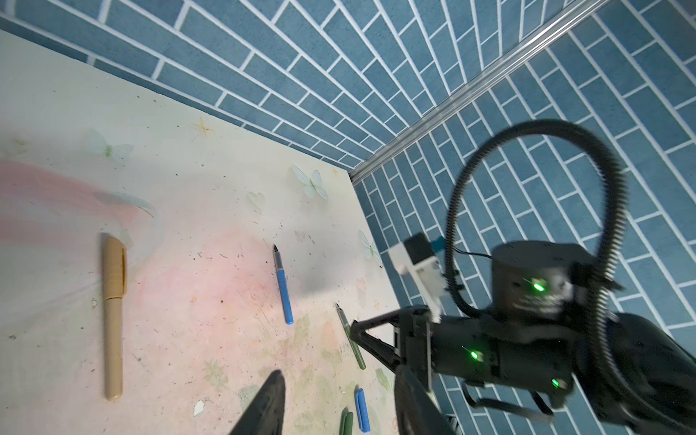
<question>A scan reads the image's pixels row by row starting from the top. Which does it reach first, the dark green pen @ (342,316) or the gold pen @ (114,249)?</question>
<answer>the gold pen</answer>
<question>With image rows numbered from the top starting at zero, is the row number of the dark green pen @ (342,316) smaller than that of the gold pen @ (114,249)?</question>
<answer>no</answer>
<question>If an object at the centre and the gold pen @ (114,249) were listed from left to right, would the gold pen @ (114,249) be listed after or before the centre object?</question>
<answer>before</answer>
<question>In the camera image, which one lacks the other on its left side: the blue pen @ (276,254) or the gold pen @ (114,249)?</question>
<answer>the gold pen</answer>
